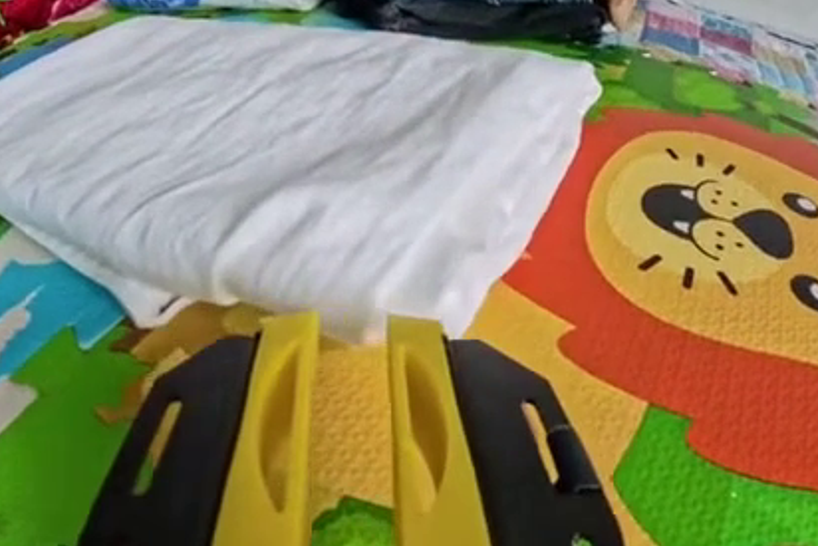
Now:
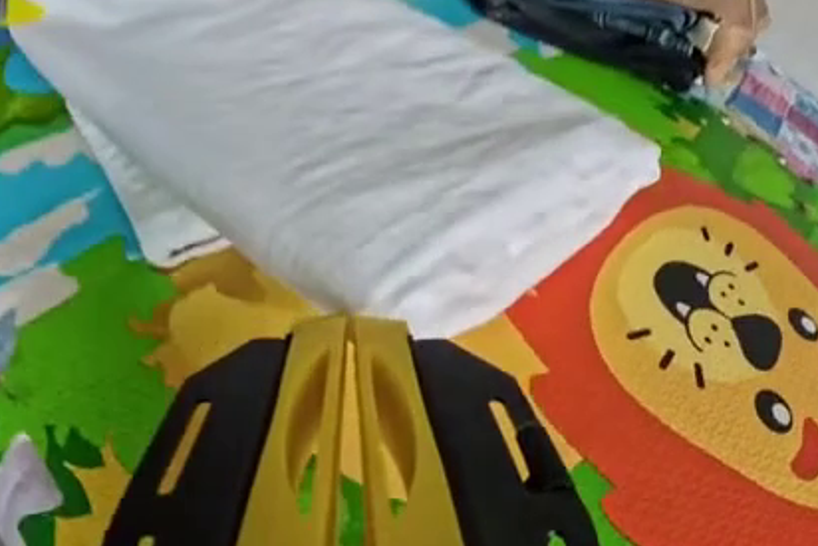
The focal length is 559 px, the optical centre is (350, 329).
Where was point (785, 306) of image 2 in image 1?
[777, 195]
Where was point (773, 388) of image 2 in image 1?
[802, 272]
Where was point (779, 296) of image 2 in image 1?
[767, 188]
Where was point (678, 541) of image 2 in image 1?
[781, 453]
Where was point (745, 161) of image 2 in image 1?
[680, 82]
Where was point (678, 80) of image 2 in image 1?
[587, 31]
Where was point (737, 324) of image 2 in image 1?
[741, 224]
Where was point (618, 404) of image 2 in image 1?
[660, 336]
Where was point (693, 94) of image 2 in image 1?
[606, 41]
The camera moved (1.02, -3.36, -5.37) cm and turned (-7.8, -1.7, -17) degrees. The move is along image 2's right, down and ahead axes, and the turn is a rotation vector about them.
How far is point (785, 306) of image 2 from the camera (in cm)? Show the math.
Same point in image 1: (777, 195)
Lens distortion: too large to triangulate
Estimated depth ≈ 46.0 cm
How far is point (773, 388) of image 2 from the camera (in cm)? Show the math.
Same point in image 1: (802, 272)
Lens distortion: too large to triangulate
Estimated depth ≈ 39.7 cm
